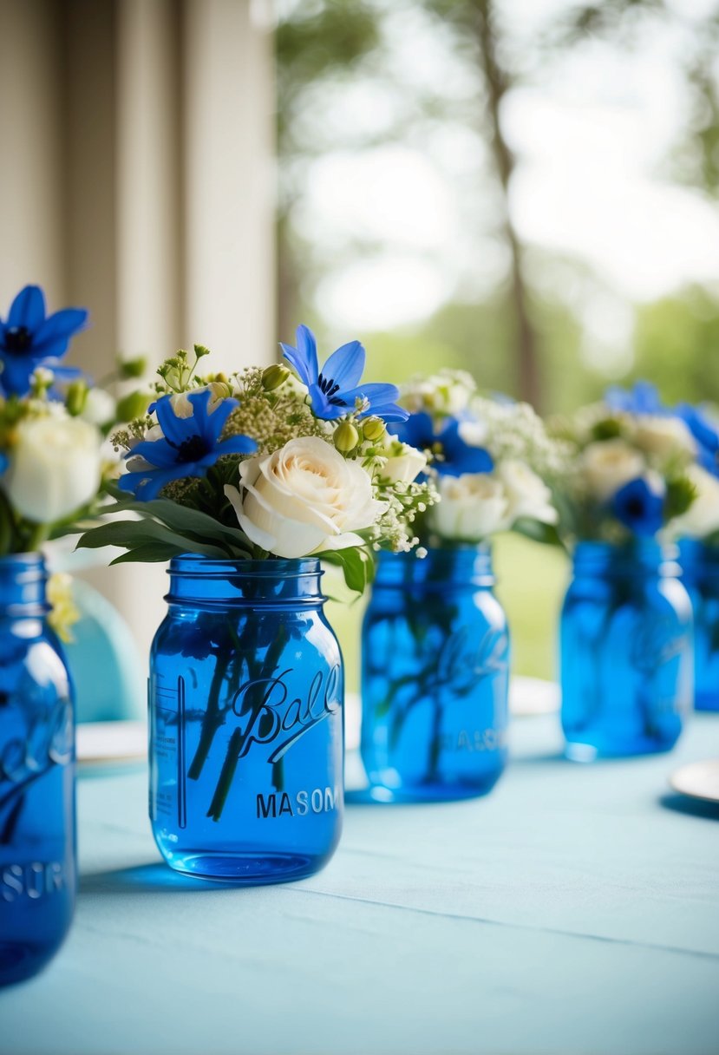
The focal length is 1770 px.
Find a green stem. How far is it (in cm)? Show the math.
Pixel: (239, 737)
Edges: (218, 819), (282, 626)
Span in pixels = sqrt((282 - 218)**2 + (819 - 626)**2) = 203 px
True span ~ 8.3 cm
Depth = focal length * true span / span in pixels = 1770 * 8.3 / 203 = 72.4 cm
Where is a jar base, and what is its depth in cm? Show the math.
Pixel: (245, 868)
Edges: (166, 861), (322, 868)
Span in pixels = sqrt((322 - 166)**2 + (868 - 861)**2) = 156 px
True span ~ 6.5 cm
Depth = focal length * true span / span in pixels = 1770 * 6.5 / 156 = 73.8 cm
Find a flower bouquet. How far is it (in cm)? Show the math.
Pixel: (253, 596)
Edges: (236, 879), (299, 330)
Span in pixels = sqrt((299 - 236)**2 + (879 - 330)**2) = 553 px
True span ~ 22.7 cm
Depth = focal length * true span / span in pixels = 1770 * 22.7 / 553 = 72.7 cm
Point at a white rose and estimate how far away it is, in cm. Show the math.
Pixel: (303, 499)
Edges: (225, 493), (382, 506)
Span in pixels = sqrt((382 - 225)**2 + (506 - 493)**2) = 158 px
True span ~ 6.3 cm
Depth = focal length * true span / span in pixels = 1770 * 6.3 / 158 = 70.6 cm
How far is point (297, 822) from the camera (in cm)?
73.4
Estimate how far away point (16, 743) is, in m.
0.63
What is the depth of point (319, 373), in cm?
73.6
